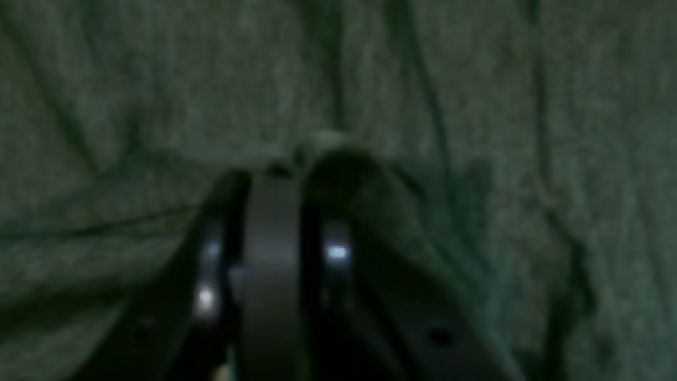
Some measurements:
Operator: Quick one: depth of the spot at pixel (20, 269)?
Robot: In this image, the depth of the spot at pixel (20, 269) is roughly 0.129 meters.
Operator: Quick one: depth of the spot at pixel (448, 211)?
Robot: In this image, the depth of the spot at pixel (448, 211) is roughly 0.139 meters.
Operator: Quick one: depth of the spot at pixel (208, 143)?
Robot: In this image, the depth of the spot at pixel (208, 143) is roughly 0.133 meters.
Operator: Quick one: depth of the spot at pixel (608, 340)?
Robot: In this image, the depth of the spot at pixel (608, 340) is roughly 0.137 meters.
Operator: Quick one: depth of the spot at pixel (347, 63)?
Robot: In this image, the depth of the spot at pixel (347, 63) is roughly 0.135 meters.
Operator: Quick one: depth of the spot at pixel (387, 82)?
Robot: In this image, the depth of the spot at pixel (387, 82) is roughly 0.135 meters.
